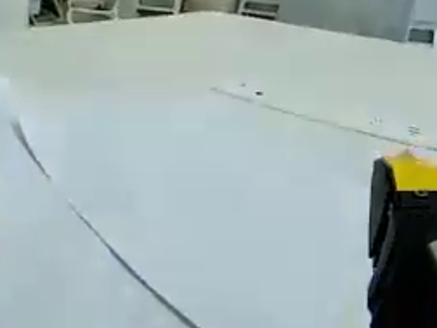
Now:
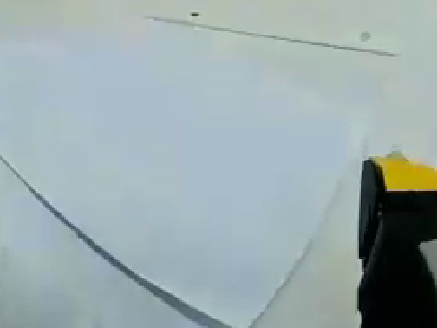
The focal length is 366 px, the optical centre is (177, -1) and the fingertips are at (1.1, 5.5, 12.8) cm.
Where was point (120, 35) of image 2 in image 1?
[185, 106]
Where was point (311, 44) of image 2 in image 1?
[362, 133]
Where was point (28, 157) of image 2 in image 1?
[104, 213]
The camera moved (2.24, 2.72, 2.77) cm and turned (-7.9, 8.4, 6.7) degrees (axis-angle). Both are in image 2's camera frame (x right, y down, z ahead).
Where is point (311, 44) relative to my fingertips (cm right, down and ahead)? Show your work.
In image 1: (362, 133)
Lens distortion: too large to triangulate
Depth by eye ≈ 33.5 cm
Right of the camera ≈ 12.9 cm
Down from the camera ≈ 4.3 cm
From the fingertips = (right, down, depth) - fingertips = (12.9, 4.3, 33.5) - (1.1, 5.5, 12.8) = (11.8, -1.2, 20.7) cm
Between the fingers? no
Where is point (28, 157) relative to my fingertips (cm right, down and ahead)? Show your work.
In image 1: (104, 213)
Lens distortion: too large to triangulate
Depth by eye ≈ 17.6 cm
Right of the camera ≈ -8.2 cm
Down from the camera ≈ 8.7 cm
From the fingertips = (right, down, depth) - fingertips = (-8.2, 8.7, 17.6) - (1.1, 5.5, 12.8) = (-9.3, 3.2, 4.8) cm
Between the fingers? no
